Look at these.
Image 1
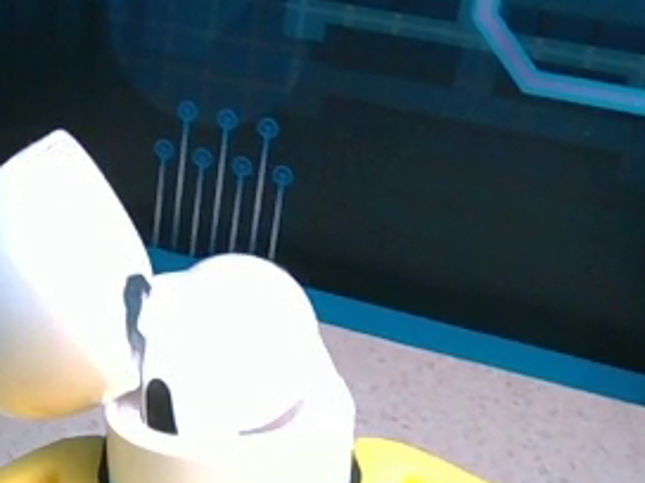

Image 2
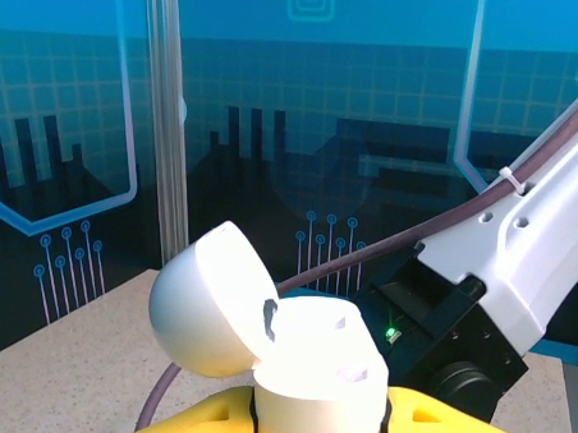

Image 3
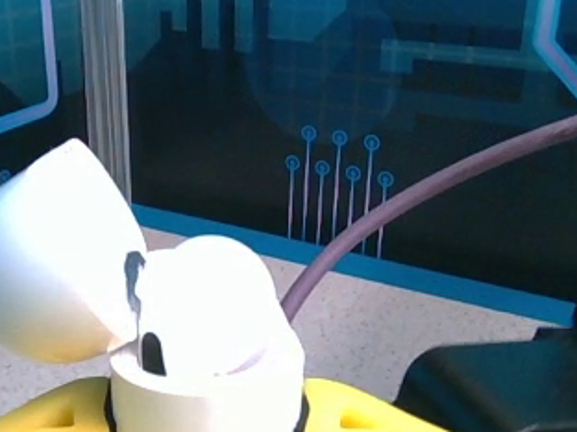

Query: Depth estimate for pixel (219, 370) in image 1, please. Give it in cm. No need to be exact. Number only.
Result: 8
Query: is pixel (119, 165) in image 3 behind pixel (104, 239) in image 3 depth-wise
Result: Yes.
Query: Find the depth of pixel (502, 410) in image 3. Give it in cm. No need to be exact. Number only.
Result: 17
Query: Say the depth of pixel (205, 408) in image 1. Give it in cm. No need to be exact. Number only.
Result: 8
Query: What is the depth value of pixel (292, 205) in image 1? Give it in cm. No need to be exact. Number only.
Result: 79
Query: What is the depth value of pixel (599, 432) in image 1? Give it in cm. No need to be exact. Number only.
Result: 67
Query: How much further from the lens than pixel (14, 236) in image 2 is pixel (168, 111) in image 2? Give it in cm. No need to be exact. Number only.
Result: 21
